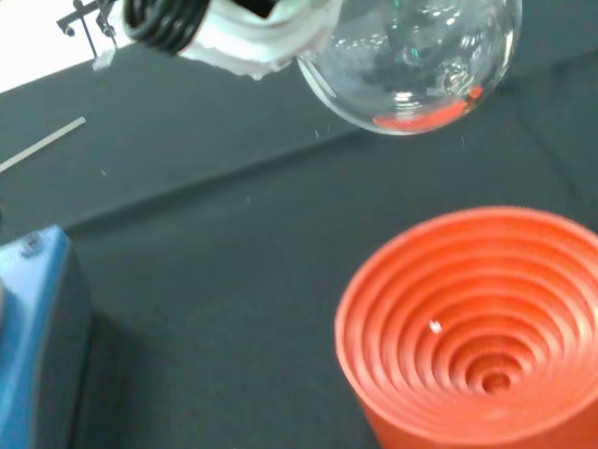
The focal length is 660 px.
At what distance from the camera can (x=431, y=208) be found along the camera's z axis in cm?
34.6

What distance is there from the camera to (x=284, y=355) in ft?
1.00

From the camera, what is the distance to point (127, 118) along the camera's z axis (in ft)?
1.90

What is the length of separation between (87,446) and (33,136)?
0.40m

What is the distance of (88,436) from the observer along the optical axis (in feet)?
1.02

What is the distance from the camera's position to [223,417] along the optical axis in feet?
0.95

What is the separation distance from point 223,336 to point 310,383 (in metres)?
0.06

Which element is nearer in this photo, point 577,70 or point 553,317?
point 553,317

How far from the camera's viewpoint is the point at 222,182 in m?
0.44

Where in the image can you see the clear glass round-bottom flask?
(417, 43)

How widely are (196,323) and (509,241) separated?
168 mm

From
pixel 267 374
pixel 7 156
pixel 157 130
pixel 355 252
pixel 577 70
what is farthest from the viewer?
pixel 7 156

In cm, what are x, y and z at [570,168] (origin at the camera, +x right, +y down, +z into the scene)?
(13.5, -2.8, 33.2)

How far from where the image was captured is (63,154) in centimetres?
56.8

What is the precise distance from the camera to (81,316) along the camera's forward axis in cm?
35.3

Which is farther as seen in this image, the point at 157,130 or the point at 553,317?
the point at 157,130

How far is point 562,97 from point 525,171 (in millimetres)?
67

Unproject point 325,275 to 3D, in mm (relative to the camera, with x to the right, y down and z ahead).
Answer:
(13, 26, 337)
